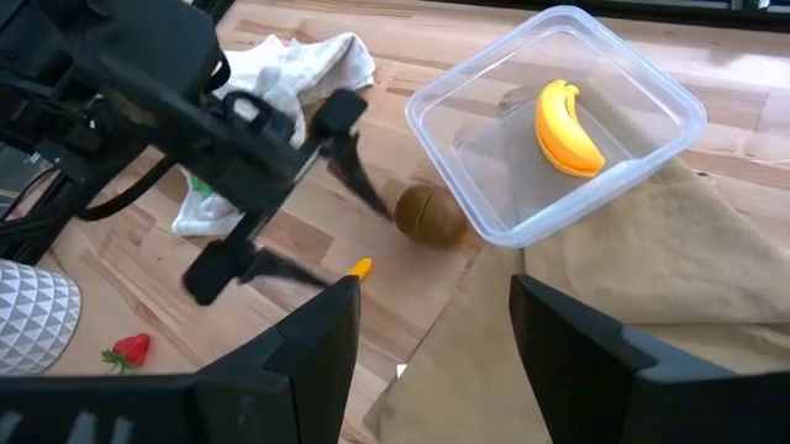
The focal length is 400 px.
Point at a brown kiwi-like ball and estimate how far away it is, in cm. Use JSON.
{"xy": [428, 215], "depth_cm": 34.7}
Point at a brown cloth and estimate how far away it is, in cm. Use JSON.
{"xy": [662, 259], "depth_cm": 30.1}
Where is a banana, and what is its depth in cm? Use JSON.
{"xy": [569, 148], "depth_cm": 32.5}
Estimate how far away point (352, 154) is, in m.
0.347
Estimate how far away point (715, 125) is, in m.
0.323
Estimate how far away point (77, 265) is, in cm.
55.6
